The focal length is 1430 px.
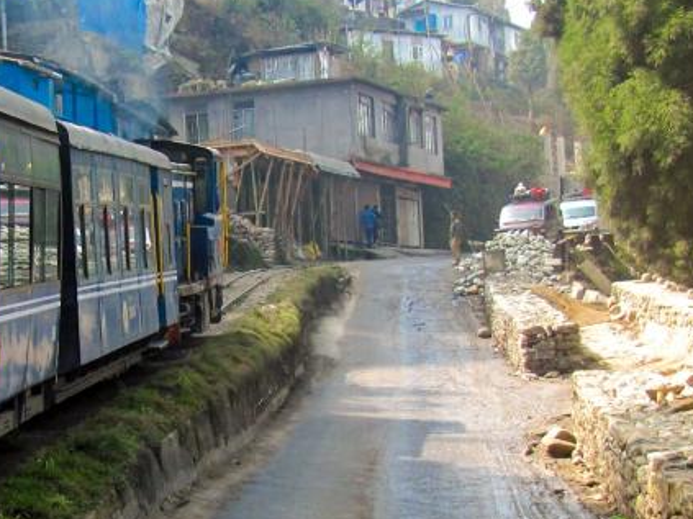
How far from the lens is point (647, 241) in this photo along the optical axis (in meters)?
24.5

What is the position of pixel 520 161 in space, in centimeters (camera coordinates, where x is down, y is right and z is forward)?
(-401, 706, 5942)

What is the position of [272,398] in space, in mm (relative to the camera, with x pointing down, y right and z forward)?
(2058, -1091, 21047)

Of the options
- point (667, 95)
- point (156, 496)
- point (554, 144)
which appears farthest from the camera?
point (554, 144)

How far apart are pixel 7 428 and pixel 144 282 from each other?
6.58 metres

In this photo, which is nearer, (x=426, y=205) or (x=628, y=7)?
(x=628, y=7)

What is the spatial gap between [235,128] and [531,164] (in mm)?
16572

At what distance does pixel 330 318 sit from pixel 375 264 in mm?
10344

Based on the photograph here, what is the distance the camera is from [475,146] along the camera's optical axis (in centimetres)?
5828

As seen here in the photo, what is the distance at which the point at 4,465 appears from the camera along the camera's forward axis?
37.5 ft

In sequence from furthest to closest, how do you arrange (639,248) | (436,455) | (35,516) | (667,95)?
(639,248)
(667,95)
(436,455)
(35,516)

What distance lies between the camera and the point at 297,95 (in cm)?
4772

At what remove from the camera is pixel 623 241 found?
26227 millimetres

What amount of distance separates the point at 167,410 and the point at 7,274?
420cm

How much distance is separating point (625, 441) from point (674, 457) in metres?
1.70

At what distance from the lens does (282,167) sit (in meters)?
40.6

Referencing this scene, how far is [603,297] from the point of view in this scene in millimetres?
31788

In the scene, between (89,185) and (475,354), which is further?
(475,354)

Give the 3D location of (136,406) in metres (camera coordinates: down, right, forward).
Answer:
(1.51, -2.15, 14.49)

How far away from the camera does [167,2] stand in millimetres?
50844

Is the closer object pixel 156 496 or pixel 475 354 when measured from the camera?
pixel 156 496

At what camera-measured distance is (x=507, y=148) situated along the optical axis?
60.1 m

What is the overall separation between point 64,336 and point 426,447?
604 centimetres
